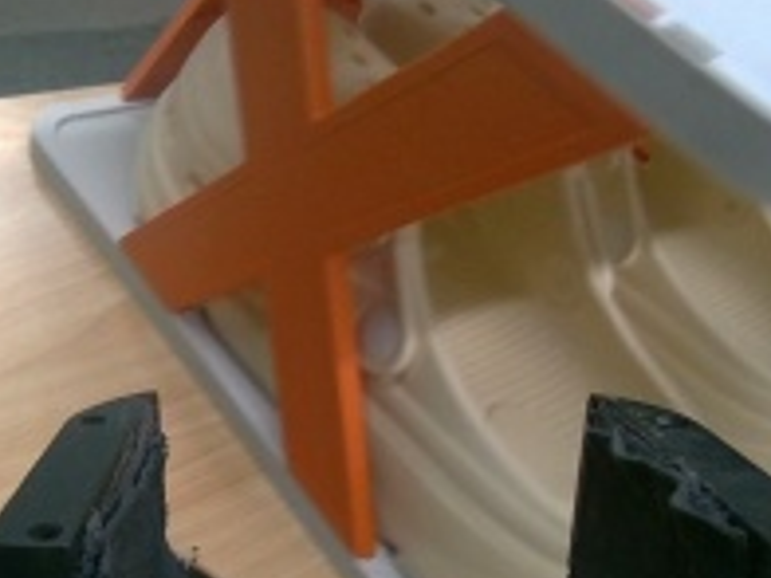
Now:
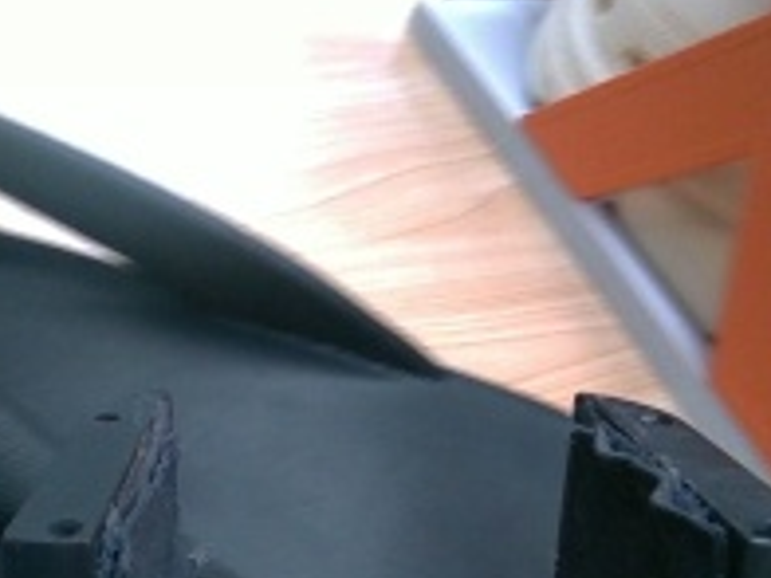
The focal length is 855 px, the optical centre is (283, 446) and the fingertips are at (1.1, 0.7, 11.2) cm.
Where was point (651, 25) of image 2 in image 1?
[202, 151]
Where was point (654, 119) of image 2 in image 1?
[212, 239]
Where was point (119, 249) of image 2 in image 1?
out of view
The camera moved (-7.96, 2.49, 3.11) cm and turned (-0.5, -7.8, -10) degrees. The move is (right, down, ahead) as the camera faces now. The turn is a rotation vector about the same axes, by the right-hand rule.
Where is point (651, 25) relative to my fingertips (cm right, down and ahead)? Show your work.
Match in image 1: (202, 151)
Lens distortion: small
Without the rotation = (202, 151) rotated by (0.5, 7.8, 10) degrees = (371, 143)
Shift in x = 371 - 651 = -280 px
Pixels from centre = 371 - 283 = 88 px
Depth = (focal length × move right - pixels from centre × move ahead) / shift = (855 × (-7.96) - 88 × 3.11) / (-280) = (-6805.8 - 273.68) / (-280) = -7079.48 / (-280) = 25.3 cm
Right of the camera ≈ 11.0 cm
Down from the camera ≈ -12.6 cm
From the fingertips = (right, down, depth) - fingertips = (11.0, -12.6, 25.3) - (1.1, 0.7, 11.2) = (9.9, -13.3, 14.1) cm
Between the fingers? no
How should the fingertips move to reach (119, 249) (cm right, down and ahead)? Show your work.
Match in image 1: out of view, so can't triangulate
Depth ≈ 17.5 cm
Right of the camera = (x - centre x) × depth / focal length = (119 - 283) × 17.5 / 855 = -3.4 cm
Down from the camera = (y - centre y) × depth / focal length = (249 - 446) × 17.5 / 855 = -4.0 cm
From the fingertips = (right, down, depth) - fingertips = (-3.4, -4.0, 17.5) - (1.1, 0.7, 11.2) = (-4.5, -4.7, 6.3) cm
Between the fingers? no
